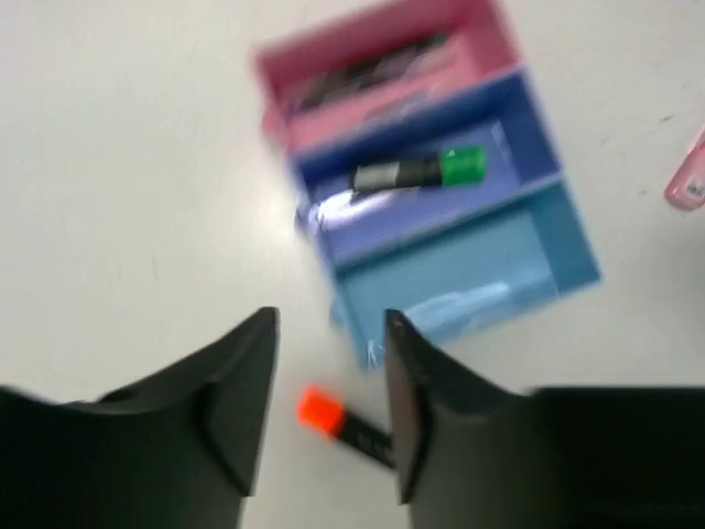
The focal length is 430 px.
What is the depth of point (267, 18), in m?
0.35
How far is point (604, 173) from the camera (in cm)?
34.5
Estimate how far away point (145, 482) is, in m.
0.06
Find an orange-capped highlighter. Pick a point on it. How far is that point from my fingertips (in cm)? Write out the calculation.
Where the fingertips would meet: pixel (328, 317), depth ≈ 14.9 cm
Orange-capped highlighter: pixel (322, 412), depth ≈ 33.4 cm
Ahead = object depth - fingertip depth = 33.4 - 14.9 = 18.5 cm
Right of the fingertips ≈ -1.2 cm
Down from the fingertips ≈ 9.4 cm
Total distance = sqrt(ahead^2 + right^2 + down^2) = sqrt(18.5^2 + (-1.2)^2 + 9.4^2) = 20.8 cm
